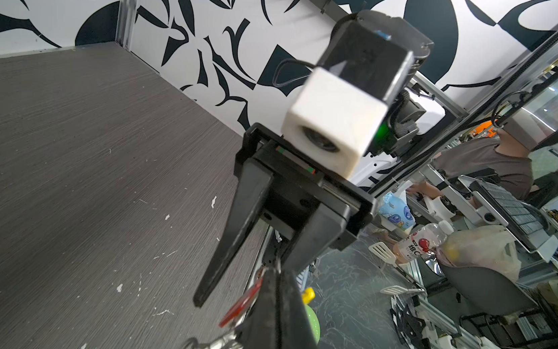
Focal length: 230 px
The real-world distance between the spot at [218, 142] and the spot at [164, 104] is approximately 192 millimeters.
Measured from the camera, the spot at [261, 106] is 772 millimeters away.
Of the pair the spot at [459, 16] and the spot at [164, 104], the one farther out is the spot at [164, 104].
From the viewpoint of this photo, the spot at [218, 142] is 697 millimeters away.
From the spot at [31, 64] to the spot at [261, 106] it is 587 millimeters.
